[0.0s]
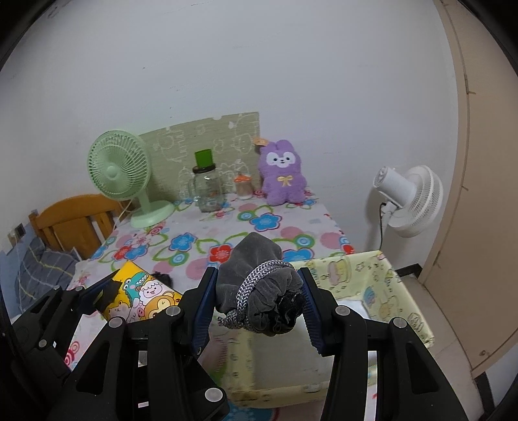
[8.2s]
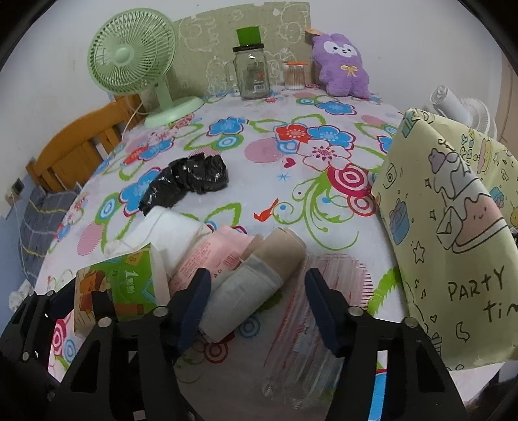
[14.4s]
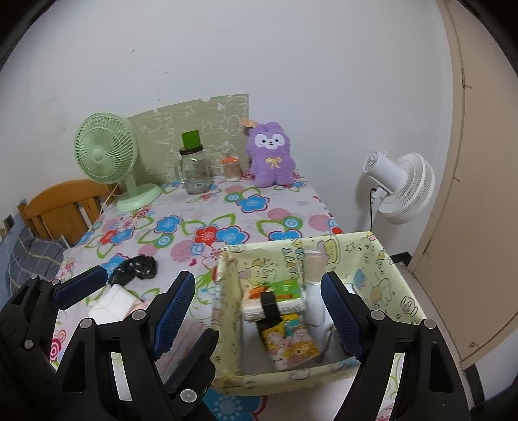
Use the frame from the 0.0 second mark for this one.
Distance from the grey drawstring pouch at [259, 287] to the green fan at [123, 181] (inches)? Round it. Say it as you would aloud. twenty-one inches
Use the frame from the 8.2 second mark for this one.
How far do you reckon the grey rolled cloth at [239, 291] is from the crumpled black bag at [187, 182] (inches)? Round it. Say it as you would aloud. five inches
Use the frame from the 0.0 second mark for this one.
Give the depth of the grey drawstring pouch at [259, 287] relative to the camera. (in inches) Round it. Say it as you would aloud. four inches
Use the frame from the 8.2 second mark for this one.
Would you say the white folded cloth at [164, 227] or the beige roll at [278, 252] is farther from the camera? the white folded cloth
